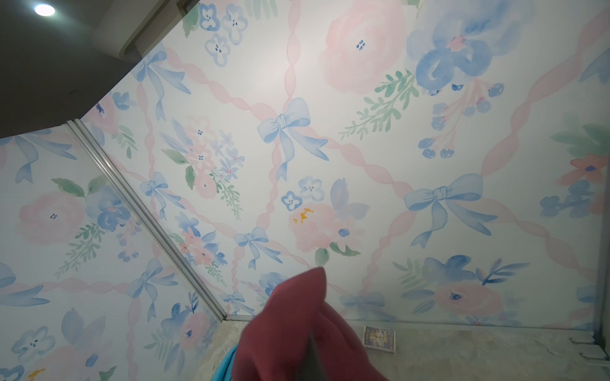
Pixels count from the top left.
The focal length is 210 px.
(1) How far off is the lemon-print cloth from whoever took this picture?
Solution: Not in the image
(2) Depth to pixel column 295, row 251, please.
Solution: Approximately 27.4 in
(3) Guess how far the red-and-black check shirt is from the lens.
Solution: No red-and-black check shirt in this image
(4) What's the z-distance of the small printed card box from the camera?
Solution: Approximately 24.5 in
